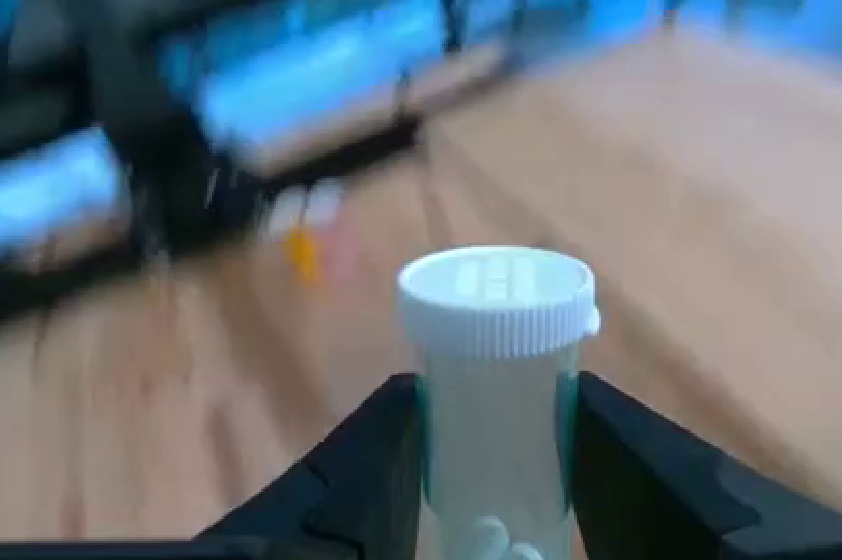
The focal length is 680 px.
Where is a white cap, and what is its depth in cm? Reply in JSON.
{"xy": [494, 297], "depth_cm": 9.1}
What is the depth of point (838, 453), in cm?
19.7
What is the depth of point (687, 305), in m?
0.253
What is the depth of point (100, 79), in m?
0.555
